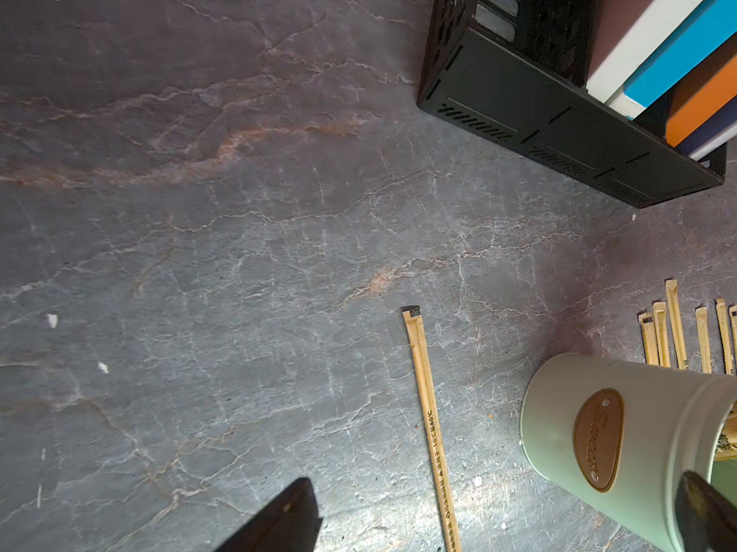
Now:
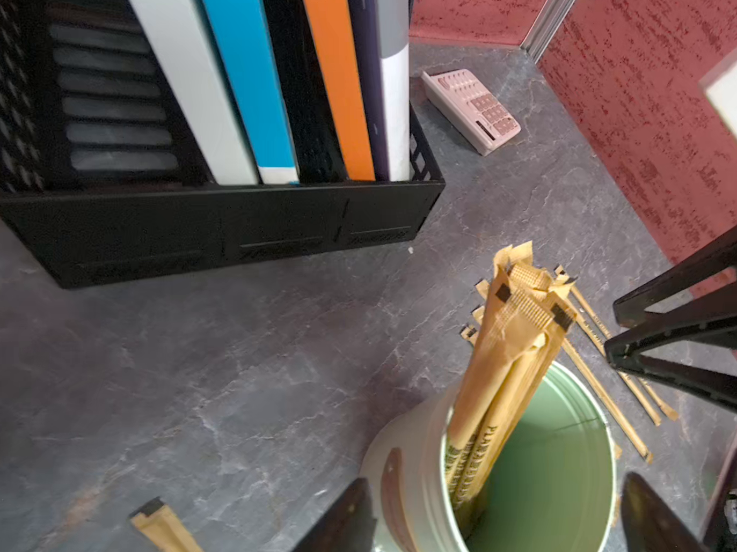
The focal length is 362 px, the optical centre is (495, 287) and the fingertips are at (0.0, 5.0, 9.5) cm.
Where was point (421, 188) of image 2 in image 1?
[704, 176]
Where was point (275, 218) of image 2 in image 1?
[585, 136]
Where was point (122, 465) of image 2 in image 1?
[408, 268]
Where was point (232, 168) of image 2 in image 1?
[606, 84]
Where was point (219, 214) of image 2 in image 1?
[561, 112]
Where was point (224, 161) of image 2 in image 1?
[607, 77]
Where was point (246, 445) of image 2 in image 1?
[476, 305]
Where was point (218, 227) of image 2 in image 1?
[548, 121]
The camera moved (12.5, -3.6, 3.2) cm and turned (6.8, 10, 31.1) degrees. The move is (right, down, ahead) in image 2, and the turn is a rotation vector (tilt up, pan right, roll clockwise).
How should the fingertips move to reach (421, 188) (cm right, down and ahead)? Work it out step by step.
Match in image 1: (704, 176)
Lens distortion: small
With the camera's turn undone = (704, 176) rotated by (-6.8, -10, -31.1) degrees = (558, 159)
Disparity in x = 558 − 421 = 137 px
Pixels from centre = 558 − 495 = 63 px
Depth = (focal length × move right − pixels from centre × move ahead) / disparity = (362 × 12.5 − 63 × 3.2) / 137 = (4525 − 201.6) / 137 = 4323.4 / 137 = 31.6 cm
Right of the camera ≈ -6.5 cm
Down from the camera ≈ -8.1 cm
From the fingertips = (right, down, depth) − fingertips = (-6.5, -8.1, 31.6) − (0.0, 5.0, 9.5) = (-6.5, -13.1, 22.1) cm
Is that point where the fingertips would close? no
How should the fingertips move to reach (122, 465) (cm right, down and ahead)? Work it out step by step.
Match in image 1: (408, 268)
Lens distortion: small
With the camera's turn undone = (408, 268) rotated by (-6.8, -10, -31.1) degrees = (354, 378)
Disparity in x = 354 − 122 = 232 px
Pixels from centre = 354 − 495 = -141 px
Depth = (focal length × move right − pixels from centre × move ahead) / disparity = (362 × 12.5 − (-141) × 3.2) / 232 = (4525 − (-451.2)) / 232 = 4976.2 / 232 = 21.4 cm
Right of the camera ≈ -22.2 cm
Down from the camera ≈ 9.9 cm
From the fingertips = (right, down, depth) − fingertips = (-22.2, 9.9, 21.4) − (0.0, 5.0, 9.5) = (-22.2, 4.9, 11.9) cm
Is that point where the fingertips would close? no
